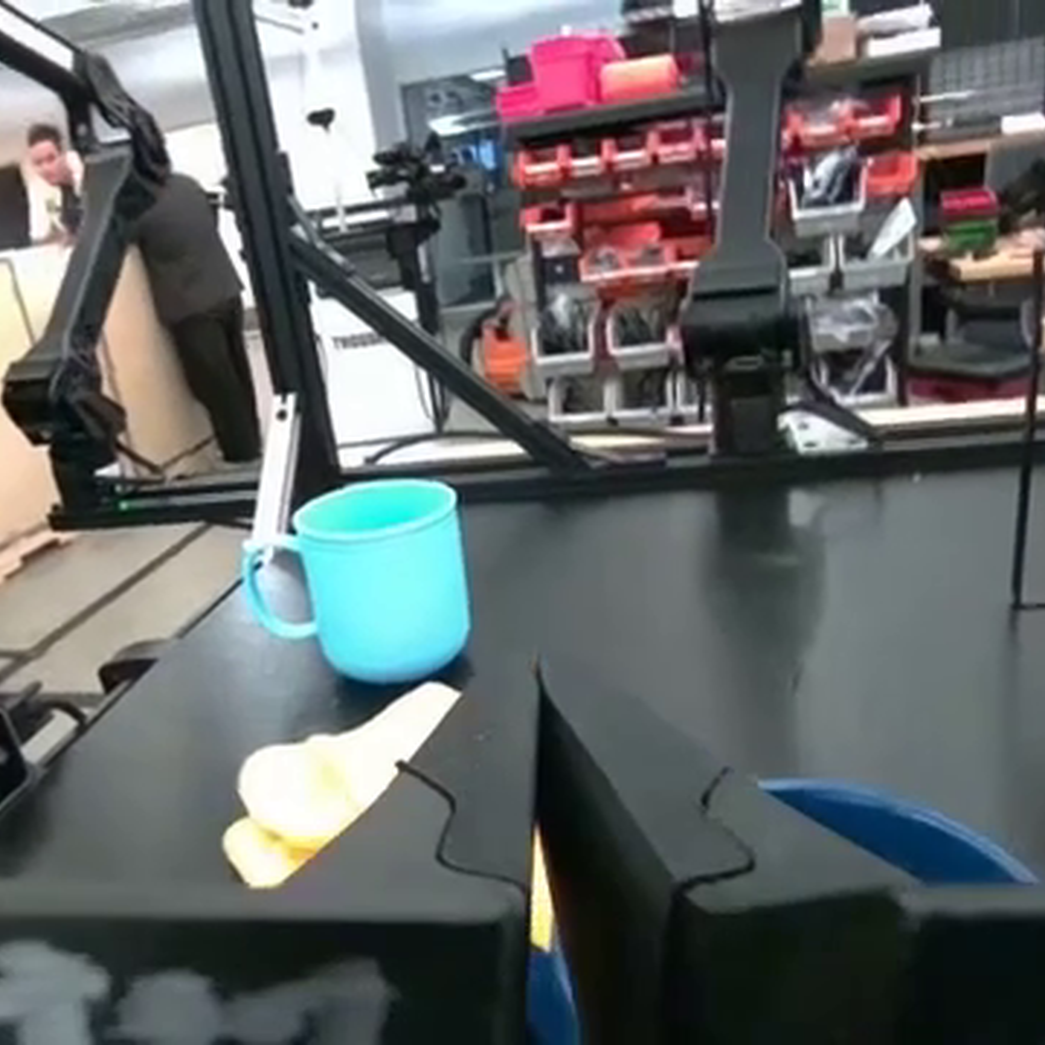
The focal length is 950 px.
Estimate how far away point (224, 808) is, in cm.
43.1
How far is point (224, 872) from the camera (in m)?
0.39
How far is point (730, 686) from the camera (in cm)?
46.3
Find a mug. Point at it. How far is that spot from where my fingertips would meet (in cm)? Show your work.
Where the fingertips would meet: pixel (530, 686), depth ≈ 10.9 cm
Mug: pixel (378, 547), depth ≈ 47.5 cm
Ahead = object depth - fingertip depth = 47.5 - 10.9 = 36.6 cm
Right of the fingertips ≈ -4.1 cm
Down from the fingertips ≈ -0.8 cm
Distance = sqrt(ahead^2 + right^2 + down^2) = sqrt(36.6^2 + (-4.1)^2 + (-0.8)^2) = 36.8 cm
